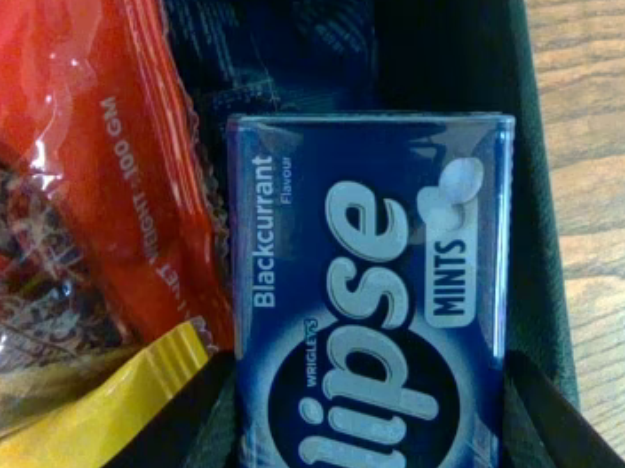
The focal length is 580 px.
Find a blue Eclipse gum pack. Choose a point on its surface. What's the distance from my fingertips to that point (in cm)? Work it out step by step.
Where the fingertips would meet: at (358, 384), depth ≈ 9.5 cm
Blue Eclipse gum pack: at (370, 194), depth ≈ 7.1 cm
Ahead = object depth − fingertip depth = 7.1 − 9.5 = -2.4 cm
Right of the fingertips ≈ 0.2 cm
Down from the fingertips ≈ -3.2 cm
Total distance = √(ahead² + right² + down²) = √((-2.4)² + 0.2² + (-3.2)²) = 4.0 cm
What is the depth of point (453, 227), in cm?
7.2
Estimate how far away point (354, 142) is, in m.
0.070
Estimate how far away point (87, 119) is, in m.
0.081
